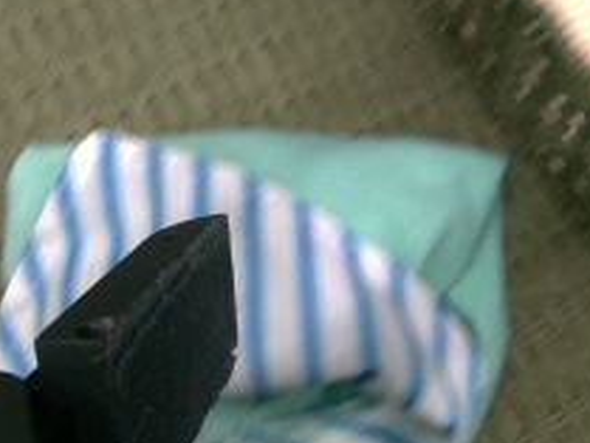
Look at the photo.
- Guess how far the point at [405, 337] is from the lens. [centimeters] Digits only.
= 18.1
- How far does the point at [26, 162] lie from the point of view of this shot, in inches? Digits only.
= 9.4
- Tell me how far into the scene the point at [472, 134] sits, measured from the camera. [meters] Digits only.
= 0.227
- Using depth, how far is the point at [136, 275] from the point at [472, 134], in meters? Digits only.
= 0.176
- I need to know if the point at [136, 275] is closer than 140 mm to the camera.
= Yes
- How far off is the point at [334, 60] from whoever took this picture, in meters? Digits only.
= 0.243
